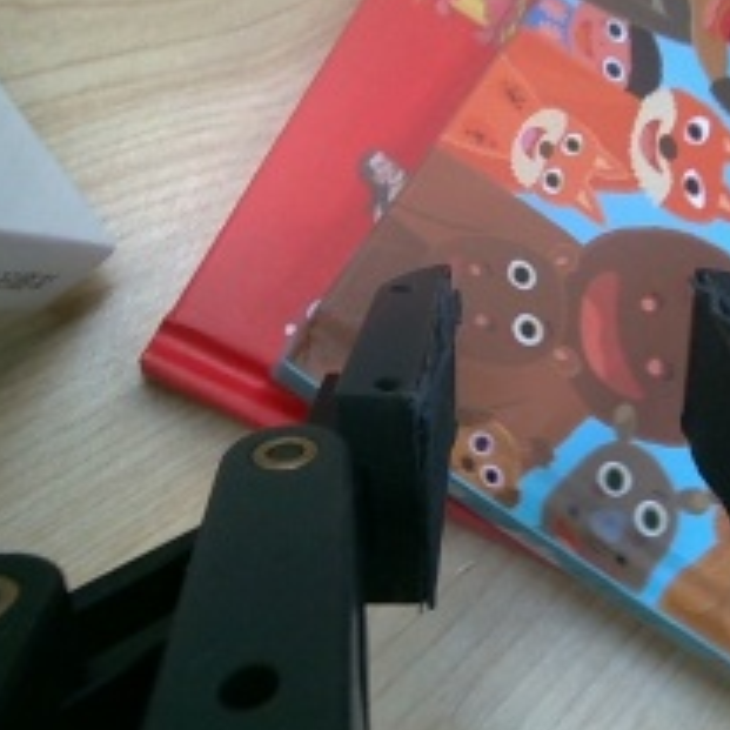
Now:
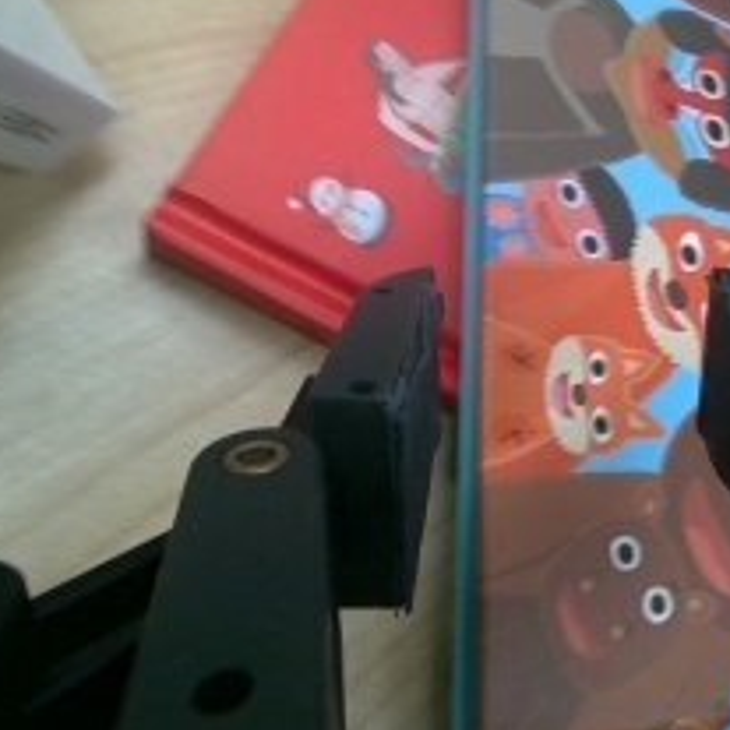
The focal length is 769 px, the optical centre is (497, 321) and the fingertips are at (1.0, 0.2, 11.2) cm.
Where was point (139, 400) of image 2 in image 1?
[138, 532]
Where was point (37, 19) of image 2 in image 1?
[28, 160]
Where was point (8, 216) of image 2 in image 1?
[5, 352]
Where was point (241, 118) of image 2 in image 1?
[235, 243]
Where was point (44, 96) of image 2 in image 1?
[40, 255]
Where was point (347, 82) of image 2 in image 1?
[341, 197]
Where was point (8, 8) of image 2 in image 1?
[0, 167]
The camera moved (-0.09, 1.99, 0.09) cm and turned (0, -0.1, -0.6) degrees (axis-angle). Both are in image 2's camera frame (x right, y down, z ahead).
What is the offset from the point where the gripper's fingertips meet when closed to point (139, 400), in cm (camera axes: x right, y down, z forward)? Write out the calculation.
Same point in image 1: (138, 532)
Lens distortion: small
With the camera's turn undone = (138, 532) rotated by (0, 0.1, 0.6) degrees = (137, 528)
Disparity in y = 528 − 400 = 128 px
Pixels from centre = 528 − 321 = 207 px
Depth = (focal length × move down − pixels from centre × move ahead) / disparity = (769 × 1.99 − 207 × 0.09) / 128 = (1530.31 − 18.63) / 128 = 1511.68 / 128 = 11.8 cm
Right of the camera = (x − centre x) × depth / focal length = (139 − 497) × 11.8 / 769 = -5.5 cm
Down from the camera = (y − centre y) × depth / focal length = (400 − 321) × 11.8 / 769 = 1.2 cm
From the fingertips = (right, down, depth) − fingertips = (-5.5, 1.2, 11.8) − (1.0, 0.2, 11.2) = (-6.5, 1.0, 0.6) cm
Between the fingers? no
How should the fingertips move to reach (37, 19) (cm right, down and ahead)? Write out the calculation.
Same point in image 1: (28, 160)
Lens distortion: small
With the camera's turn undone = (28, 160) rotated by (0, 0.1, 0.6) degrees = (32, 155)
Disparity in y = 155 − 19 = 136 px
Pixels from centre = 155 − 321 = -166 px
Depth = (focal length × move down − pixels from centre × move ahead) / disparity = (769 × 1.99 − (-166) × 0.09) / 136 = (1530.31 − (-14.94)) / 136 = 1545.25 / 136 = 11.4 cm
Right of the camera = (x − centre x) × depth / focal length = (37 − 497) × 11.4 / 769 = -6.8 cm
Down from the camera = (y − centre y) × depth / focal length = (19 − 321) × 11.4 / 769 = -4.5 cm
From the fingertips = (right, down, depth) − fingertips = (-6.8, -4.5, 11.4) − (1.0, 0.2, 11.2) = (-7.8, -4.7, 0.2) cm
Between the fingers? no
